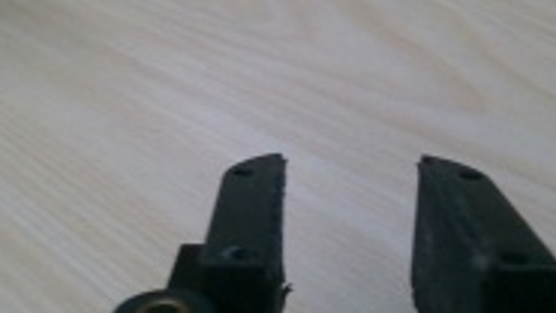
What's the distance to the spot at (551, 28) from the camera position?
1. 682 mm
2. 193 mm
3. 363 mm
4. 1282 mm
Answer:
2. 193 mm
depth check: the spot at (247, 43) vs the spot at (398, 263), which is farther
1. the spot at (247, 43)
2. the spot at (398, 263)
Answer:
1. the spot at (247, 43)
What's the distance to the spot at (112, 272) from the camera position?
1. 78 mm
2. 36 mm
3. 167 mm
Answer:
3. 167 mm
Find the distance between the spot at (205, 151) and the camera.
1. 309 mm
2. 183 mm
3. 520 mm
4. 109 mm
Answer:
2. 183 mm
